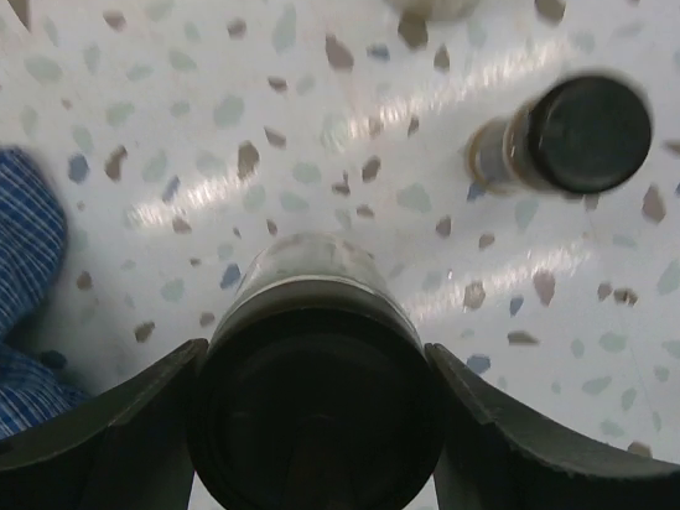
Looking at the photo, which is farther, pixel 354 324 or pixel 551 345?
pixel 551 345

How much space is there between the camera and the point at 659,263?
0.264 metres

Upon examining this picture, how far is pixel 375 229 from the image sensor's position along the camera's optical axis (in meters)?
0.269

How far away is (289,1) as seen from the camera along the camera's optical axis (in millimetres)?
256

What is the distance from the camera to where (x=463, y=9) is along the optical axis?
248 mm

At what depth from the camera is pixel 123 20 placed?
0.261 metres

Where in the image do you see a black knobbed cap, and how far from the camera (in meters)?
[313,405], 0.113 meters

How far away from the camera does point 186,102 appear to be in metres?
0.265

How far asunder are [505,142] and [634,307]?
149 mm

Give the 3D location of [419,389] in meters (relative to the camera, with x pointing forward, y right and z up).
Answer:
(0.115, 0.019, -0.032)

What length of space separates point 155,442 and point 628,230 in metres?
0.262

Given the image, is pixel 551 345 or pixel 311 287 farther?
pixel 551 345

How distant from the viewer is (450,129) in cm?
26.1

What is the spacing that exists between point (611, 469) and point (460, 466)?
0.157 ft

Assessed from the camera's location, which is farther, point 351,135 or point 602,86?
point 351,135

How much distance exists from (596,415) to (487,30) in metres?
0.225

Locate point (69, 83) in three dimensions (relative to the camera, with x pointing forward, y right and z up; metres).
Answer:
(0.266, -0.148, 0.094)

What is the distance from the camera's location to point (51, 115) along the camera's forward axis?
0.880 feet
